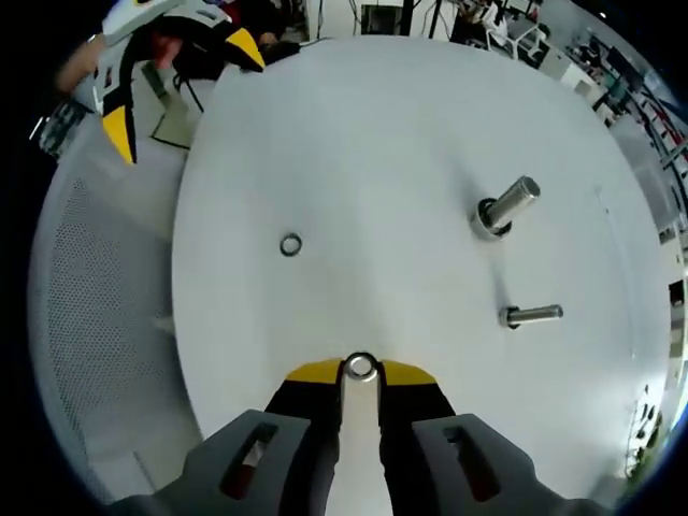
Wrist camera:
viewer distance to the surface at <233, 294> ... 15.7cm
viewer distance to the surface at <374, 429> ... 12.9cm
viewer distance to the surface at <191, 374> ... 13.9cm
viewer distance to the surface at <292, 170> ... 18.5cm
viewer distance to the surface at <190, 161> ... 19.9cm
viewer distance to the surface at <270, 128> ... 20.3cm
